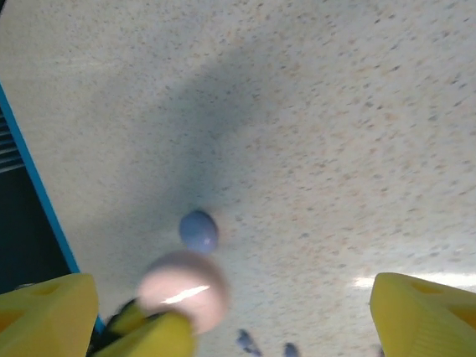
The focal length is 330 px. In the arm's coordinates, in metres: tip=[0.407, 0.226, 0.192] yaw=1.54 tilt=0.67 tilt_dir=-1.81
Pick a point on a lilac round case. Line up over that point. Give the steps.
Lilac round case: at (199, 231)
Where the gripper would land: (391, 149)
Offset right in the image ≈ -0.170 m
Offset up in the image ≈ -0.113 m
Image right, in the arm's axes = (cos(yaw), sin(yaw)) = (cos(1.54), sin(1.54)) = (0.031, 1.000)
Image up, in the arm's axes = (-sin(yaw), cos(yaw)) = (-1.000, 0.031)
Move = offset right * image right + offset up * image up = -0.170 * (0.031, 1.000) + (-0.113) * (-1.000, 0.031) = (0.108, -0.174) m
Target = tip + move = (0.407, 0.226) + (0.108, -0.174) = (0.515, 0.052) m
Distance to move = sqrt(0.108^2 + (-0.174)^2) = 0.205 m
Lined up already (within 0.02 m)? 0.205 >= 0.02, so no
